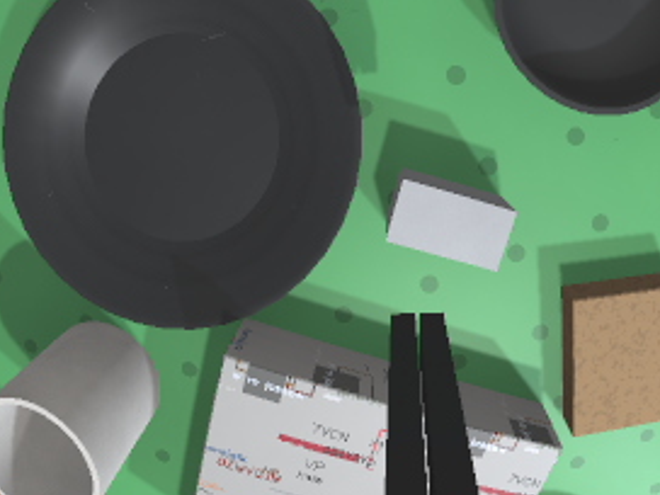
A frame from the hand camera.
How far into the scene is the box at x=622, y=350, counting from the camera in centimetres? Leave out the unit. 25.1
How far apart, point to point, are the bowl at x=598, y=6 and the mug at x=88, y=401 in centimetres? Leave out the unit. 27.9
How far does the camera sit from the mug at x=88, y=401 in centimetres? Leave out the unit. 23.6
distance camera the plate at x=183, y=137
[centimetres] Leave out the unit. 26.2
